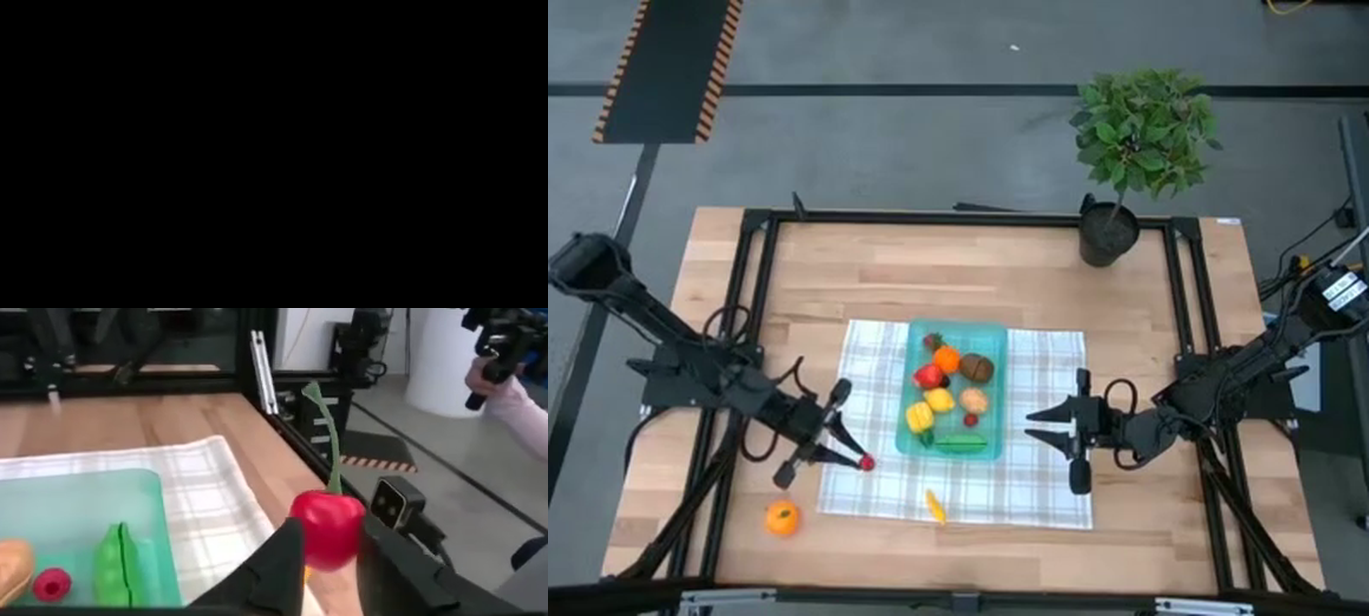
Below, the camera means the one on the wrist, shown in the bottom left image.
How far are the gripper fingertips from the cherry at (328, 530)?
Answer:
About 0.1 in from the cherry at (328, 530).
